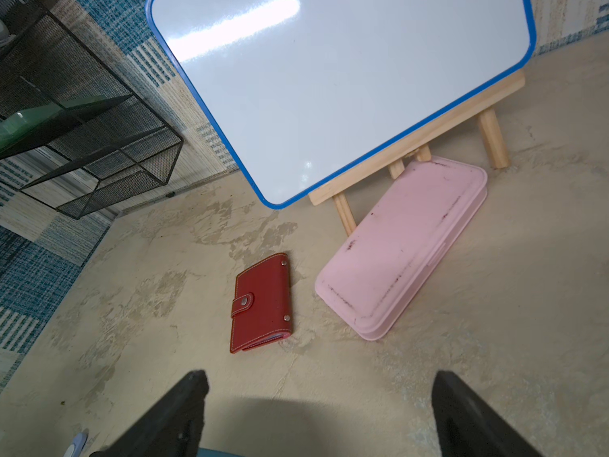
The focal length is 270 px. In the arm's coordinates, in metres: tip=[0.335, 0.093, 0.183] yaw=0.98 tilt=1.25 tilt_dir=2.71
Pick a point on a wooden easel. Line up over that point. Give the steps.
Wooden easel: at (478, 107)
Spot straight below the gripper: (416, 452)
Error right in the image: about 0.129 m
Error up in the image: about 0.228 m
Image right, in the arm's axes = (cos(yaw), sin(yaw)) = (cos(0.98), sin(0.98)) = (0.557, 0.830)
Image up, in the arm's axes = (-sin(yaw), cos(yaw)) = (-0.830, 0.557)
Move = error right * image right + error up * image up = 0.129 * (0.557, 0.830) + 0.228 * (-0.830, 0.557) = (-0.117, 0.234) m
Target = tip + move = (0.335, 0.093) + (-0.117, 0.234) = (0.218, 0.327) m
Distance to move = sqrt((-0.117)^2 + 0.234^2) = 0.262 m
Lined up before moving (within 0.02 m)? 0.262 >= 0.02, so no
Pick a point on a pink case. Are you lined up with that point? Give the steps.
Pink case: at (378, 269)
Spot straight below the gripper: (416, 452)
Error right in the image: about 0.001 m
Error up in the image: about 0.133 m
Image right, in the arm's axes = (cos(yaw), sin(yaw)) = (cos(0.98), sin(0.98)) = (0.557, 0.830)
Image up, in the arm's axes = (-sin(yaw), cos(yaw)) = (-0.830, 0.557)
Move = error right * image right + error up * image up = 0.001 * (0.557, 0.830) + 0.133 * (-0.830, 0.557) = (-0.110, 0.075) m
Target = tip + move = (0.335, 0.093) + (-0.110, 0.075) = (0.225, 0.168) m
Distance to move = sqrt((-0.110)^2 + 0.075^2) = 0.133 m
Lined up (within 0.02 m)? 0.133 >= 0.02, so no
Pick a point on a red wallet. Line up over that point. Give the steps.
Red wallet: at (260, 314)
Spot straight below the gripper: (416, 452)
Error right in the image: about -0.149 m
Error up in the image: about 0.127 m
Image right, in the arm's axes = (cos(yaw), sin(yaw)) = (cos(0.98), sin(0.98)) = (0.557, 0.830)
Image up, in the arm's axes = (-sin(yaw), cos(yaw)) = (-0.830, 0.557)
Move = error right * image right + error up * image up = -0.149 * (0.557, 0.830) + 0.127 * (-0.830, 0.557) = (-0.188, -0.053) m
Target = tip + move = (0.335, 0.093) + (-0.188, -0.053) = (0.147, 0.040) m
Distance to move = sqrt((-0.188)^2 + (-0.053)^2) = 0.195 m
Lined up before moving (within 0.02 m)? 0.195 >= 0.02, so no
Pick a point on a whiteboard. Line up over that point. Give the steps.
Whiteboard: at (314, 77)
Spot straight below the gripper: (416, 452)
Error right in the image: about -0.003 m
Error up in the image: about 0.248 m
Image right, in the arm's axes = (cos(yaw), sin(yaw)) = (cos(0.98), sin(0.98)) = (0.557, 0.830)
Image up, in the arm's axes = (-sin(yaw), cos(yaw)) = (-0.830, 0.557)
Move = error right * image right + error up * image up = -0.003 * (0.557, 0.830) + 0.248 * (-0.830, 0.557) = (-0.208, 0.136) m
Target = tip + move = (0.335, 0.093) + (-0.208, 0.136) = (0.127, 0.229) m
Distance to move = sqrt((-0.208)^2 + 0.136^2) = 0.249 m
Lined up before moving (within 0.02 m)? 0.249 >= 0.02, so no
